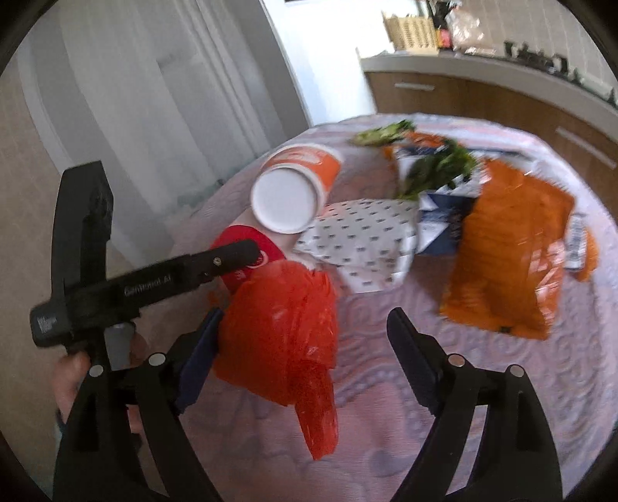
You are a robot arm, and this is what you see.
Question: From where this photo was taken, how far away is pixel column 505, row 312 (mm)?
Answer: 98 millimeters.

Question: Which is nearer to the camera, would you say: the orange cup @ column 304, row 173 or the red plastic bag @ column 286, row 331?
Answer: The red plastic bag.

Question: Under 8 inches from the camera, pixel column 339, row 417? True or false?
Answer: True.

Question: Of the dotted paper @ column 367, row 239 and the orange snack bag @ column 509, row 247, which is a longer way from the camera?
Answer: The dotted paper.

